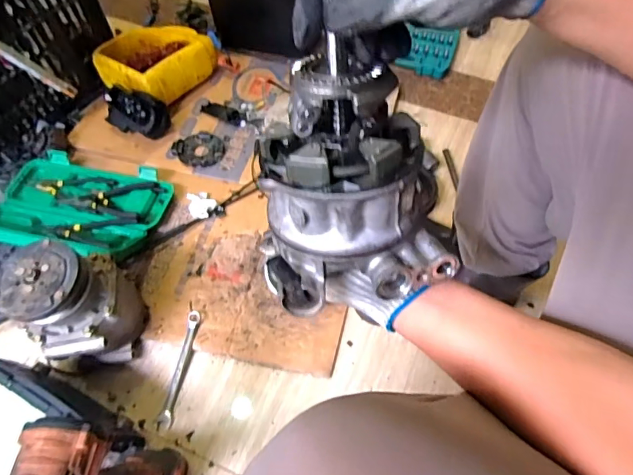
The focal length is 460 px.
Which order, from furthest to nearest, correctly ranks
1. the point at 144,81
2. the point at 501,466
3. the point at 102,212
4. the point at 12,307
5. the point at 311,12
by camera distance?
the point at 144,81, the point at 102,212, the point at 12,307, the point at 311,12, the point at 501,466

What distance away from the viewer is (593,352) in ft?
0.933

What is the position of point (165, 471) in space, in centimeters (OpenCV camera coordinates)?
(-18.4, 29.1, 59.2)

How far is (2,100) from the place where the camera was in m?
0.951

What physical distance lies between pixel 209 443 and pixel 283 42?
1020 mm

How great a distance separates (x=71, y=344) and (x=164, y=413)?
162 mm

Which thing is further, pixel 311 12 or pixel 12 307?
pixel 12 307

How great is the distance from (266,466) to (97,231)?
2.384 ft

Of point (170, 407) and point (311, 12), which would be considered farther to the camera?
point (170, 407)

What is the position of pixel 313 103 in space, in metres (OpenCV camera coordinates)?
(-0.001, -0.078, 0.269)

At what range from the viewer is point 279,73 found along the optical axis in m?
1.116

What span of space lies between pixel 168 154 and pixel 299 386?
1.768ft

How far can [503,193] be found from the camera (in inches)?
19.58

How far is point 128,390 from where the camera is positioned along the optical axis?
0.739 m

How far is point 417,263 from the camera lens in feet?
1.013

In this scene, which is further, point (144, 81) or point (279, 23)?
point (279, 23)

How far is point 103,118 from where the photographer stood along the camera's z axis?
3.347 feet

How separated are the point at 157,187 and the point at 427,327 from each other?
2.303ft

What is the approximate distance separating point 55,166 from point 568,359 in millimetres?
951

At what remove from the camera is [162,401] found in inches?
28.93

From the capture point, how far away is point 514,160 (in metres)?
0.447

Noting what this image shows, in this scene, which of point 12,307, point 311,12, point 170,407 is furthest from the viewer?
point 170,407

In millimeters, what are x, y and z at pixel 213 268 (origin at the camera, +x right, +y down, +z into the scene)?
(-176, 54, 825)
